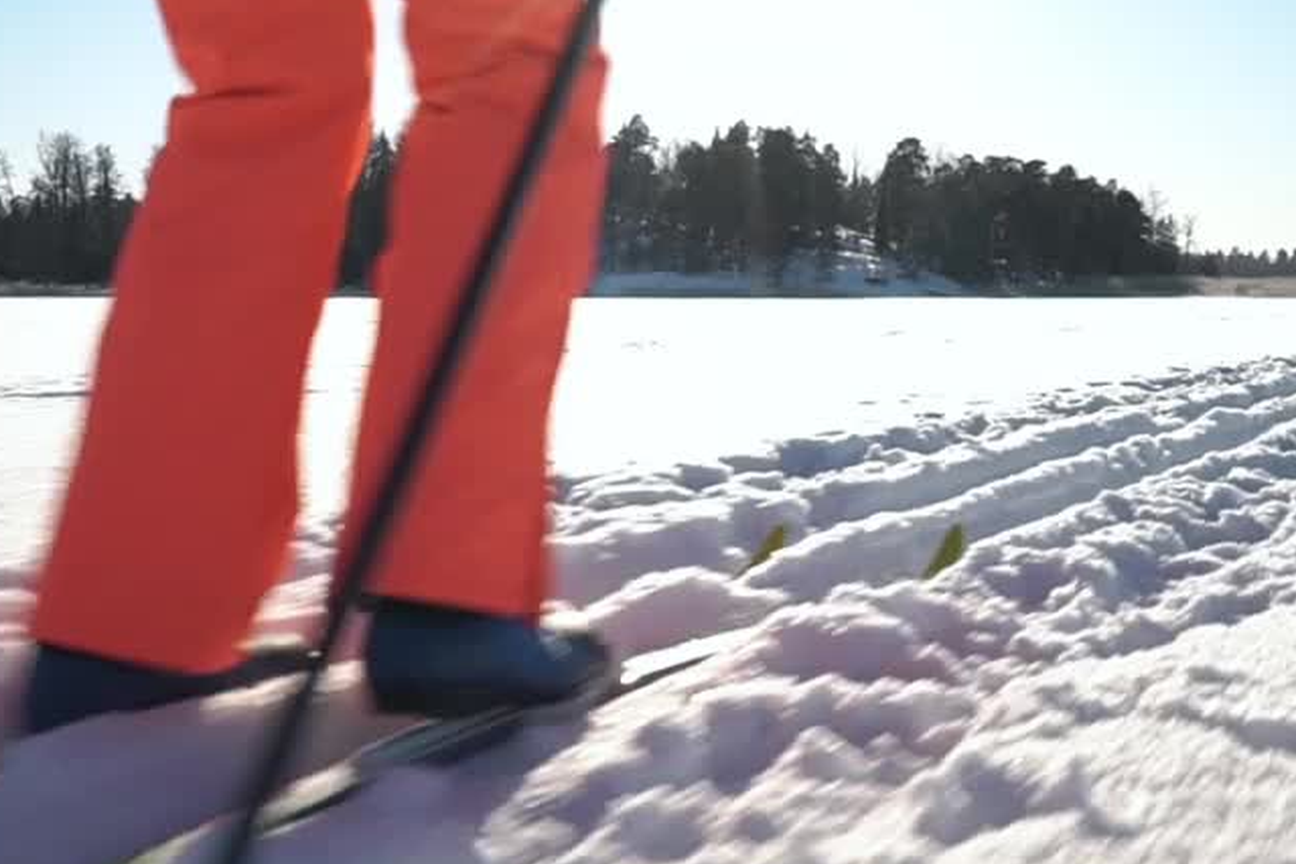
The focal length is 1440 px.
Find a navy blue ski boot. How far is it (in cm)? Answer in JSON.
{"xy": [136, 682], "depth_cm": 140.6}
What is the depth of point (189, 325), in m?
1.411
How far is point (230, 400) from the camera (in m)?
1.403
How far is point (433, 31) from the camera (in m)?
1.442
